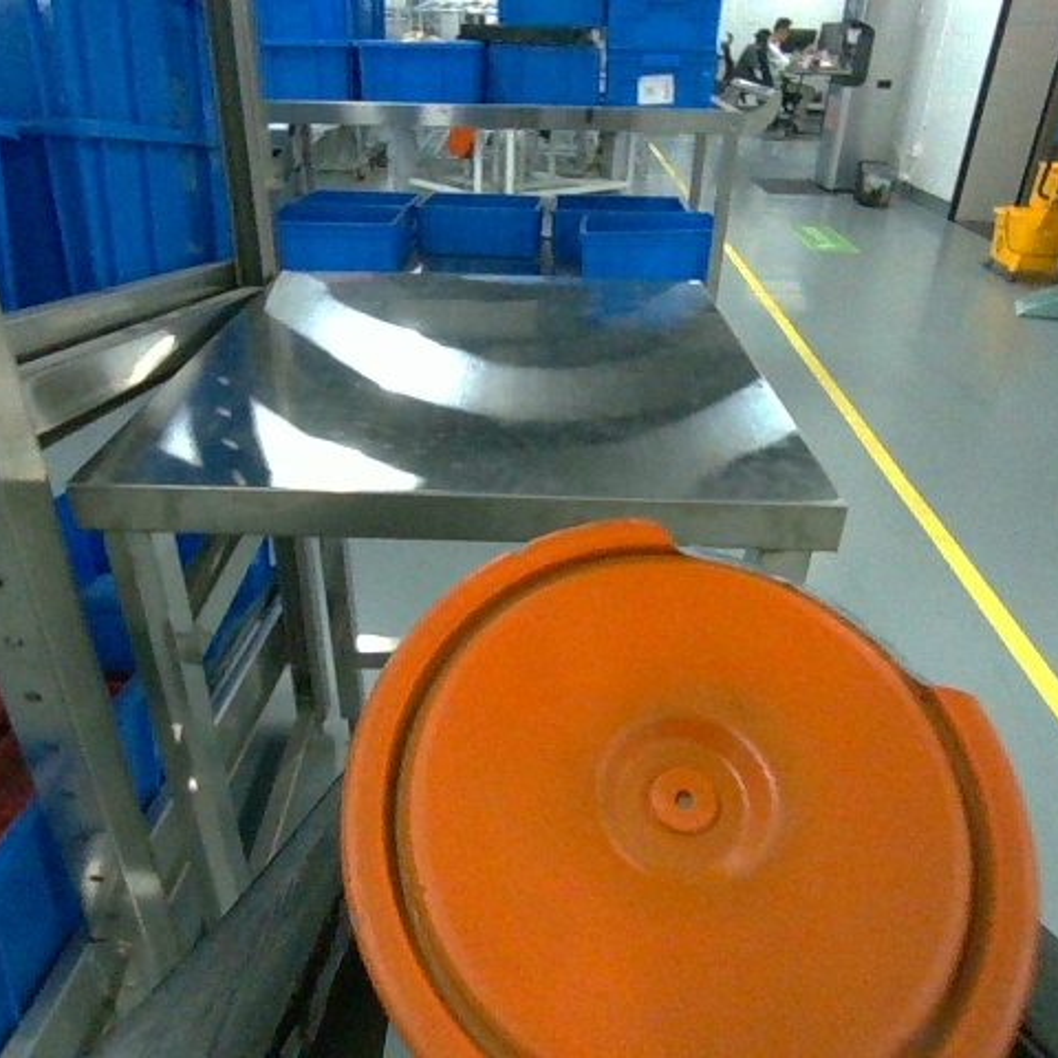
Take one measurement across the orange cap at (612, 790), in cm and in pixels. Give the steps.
True size: about 5.0 cm
Endpoints: (347, 790), (1017, 790)
Size in the image = 1017 - 347 = 670 px
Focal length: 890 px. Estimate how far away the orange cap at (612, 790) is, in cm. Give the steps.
Distance = focal length * true size / size in the image = 890 * 5.0 / 670 = 6.6 cm
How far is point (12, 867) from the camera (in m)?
0.685
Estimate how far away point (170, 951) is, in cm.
80.8
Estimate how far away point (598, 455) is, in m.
0.686
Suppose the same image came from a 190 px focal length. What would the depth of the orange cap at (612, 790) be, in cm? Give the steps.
Distance = focal length * true size / size in the image = 190 * 5.0 / 670 = 1.4 cm
